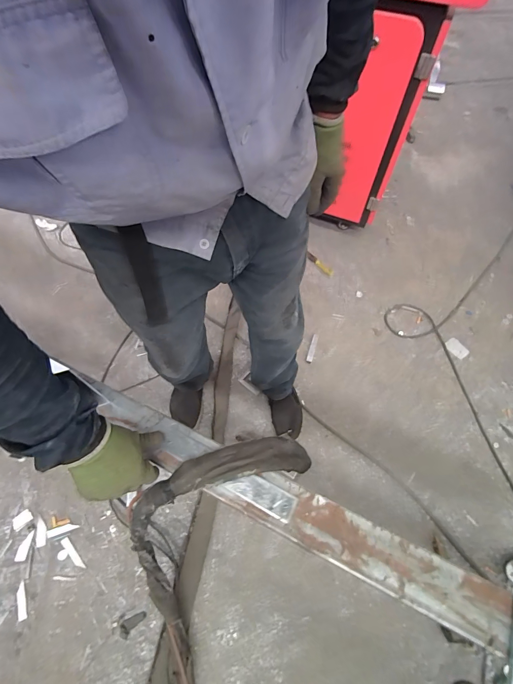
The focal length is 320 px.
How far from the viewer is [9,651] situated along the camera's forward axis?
80.5 cm

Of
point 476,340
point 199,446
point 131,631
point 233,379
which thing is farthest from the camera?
point 476,340

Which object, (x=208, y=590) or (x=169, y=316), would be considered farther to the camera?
(x=208, y=590)

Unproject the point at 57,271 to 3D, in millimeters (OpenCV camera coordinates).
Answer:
(-862, -306, 1400)

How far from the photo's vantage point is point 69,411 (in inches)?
14.86

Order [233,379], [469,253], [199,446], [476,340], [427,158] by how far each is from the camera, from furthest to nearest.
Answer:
1. [427,158]
2. [469,253]
3. [476,340]
4. [233,379]
5. [199,446]

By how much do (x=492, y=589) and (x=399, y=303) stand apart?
1.039m

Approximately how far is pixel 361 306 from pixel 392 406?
424 mm

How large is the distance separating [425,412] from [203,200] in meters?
1.074

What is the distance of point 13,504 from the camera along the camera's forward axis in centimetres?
96.7

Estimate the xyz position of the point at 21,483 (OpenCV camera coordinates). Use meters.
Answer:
(-0.728, 0.437, 1.001)

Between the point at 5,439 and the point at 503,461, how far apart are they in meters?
1.270

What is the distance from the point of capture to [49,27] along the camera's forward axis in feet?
0.498

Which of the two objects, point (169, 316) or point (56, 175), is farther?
point (169, 316)

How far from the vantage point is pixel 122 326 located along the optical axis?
51.79 inches

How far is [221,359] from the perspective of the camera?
117.8 centimetres

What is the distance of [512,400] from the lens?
1.128 metres

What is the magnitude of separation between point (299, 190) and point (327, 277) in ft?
2.990

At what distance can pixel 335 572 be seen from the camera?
2.848 ft

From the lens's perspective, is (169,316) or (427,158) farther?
(427,158)

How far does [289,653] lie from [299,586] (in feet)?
0.446

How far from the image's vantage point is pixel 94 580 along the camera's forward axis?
2.853 ft

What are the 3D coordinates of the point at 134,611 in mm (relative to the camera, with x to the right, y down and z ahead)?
(-316, 699, 837)
